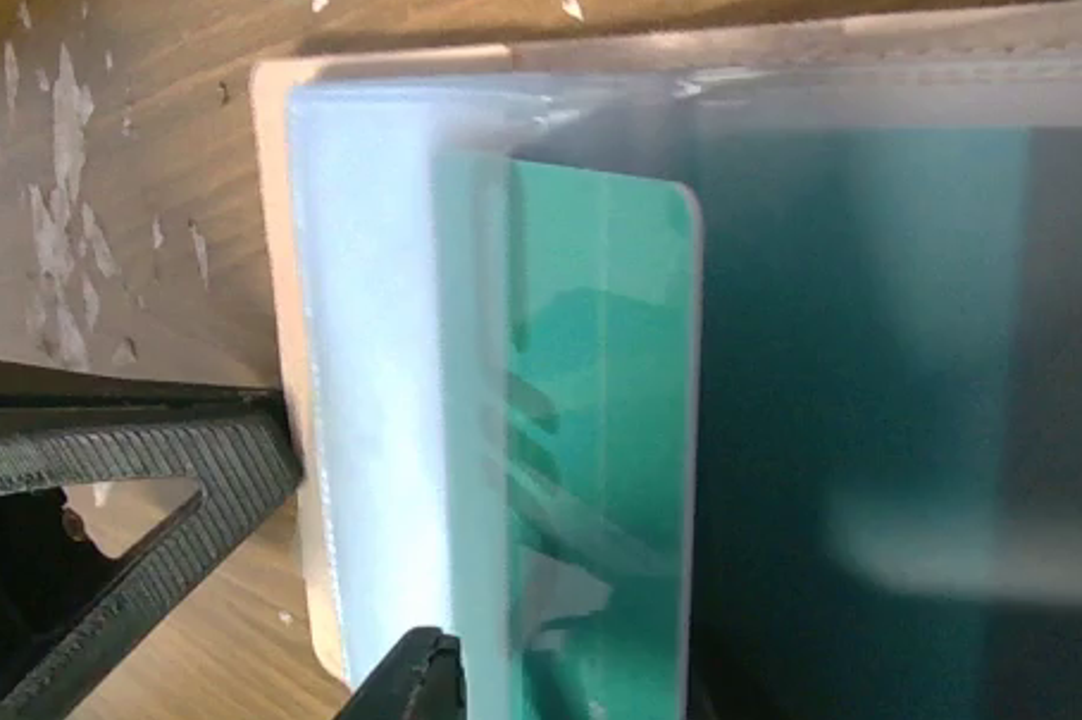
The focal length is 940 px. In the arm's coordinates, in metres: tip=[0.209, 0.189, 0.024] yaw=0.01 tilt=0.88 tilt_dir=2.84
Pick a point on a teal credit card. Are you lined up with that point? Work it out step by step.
Teal credit card: at (568, 268)
Where the gripper would land if it went straight down: (574, 669)
Gap right in the image ≈ -0.002 m
Gap up in the image ≈ 0.041 m
Image right, in the arm's axes = (cos(yaw), sin(yaw)) = (cos(0.01), sin(0.01)) = (1.000, 0.010)
Image up, in the arm's axes = (-sin(yaw), cos(yaw)) = (-0.010, 1.000)
Move = gap right × image right + gap up × image up = -0.002 × (1.000, 0.010) + 0.041 × (-0.010, 1.000) = (-0.002, 0.041) m
New position = tip + move = (0.209, 0.189) + (-0.002, 0.041) = (0.207, 0.230) m
Length of the move = √((-0.002)² + 0.041²) = 0.041 m
Lined up (within 0.02 m)? 0.041 ≥ 0.02, so no
